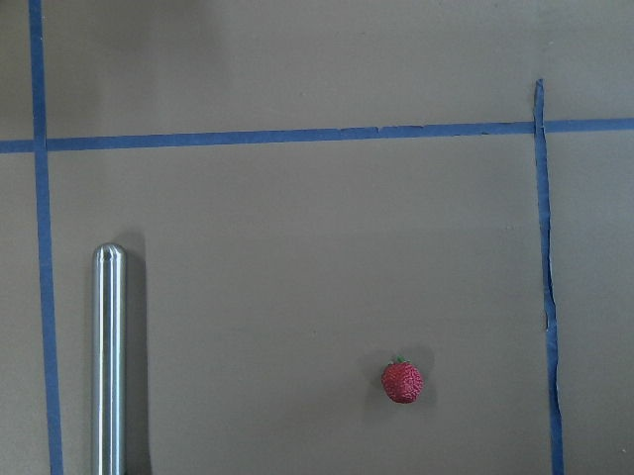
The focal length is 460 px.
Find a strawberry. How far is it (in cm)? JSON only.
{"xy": [401, 380], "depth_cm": 34.2}
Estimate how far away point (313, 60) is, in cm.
36.9
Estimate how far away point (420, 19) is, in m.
0.374
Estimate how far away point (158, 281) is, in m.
0.360
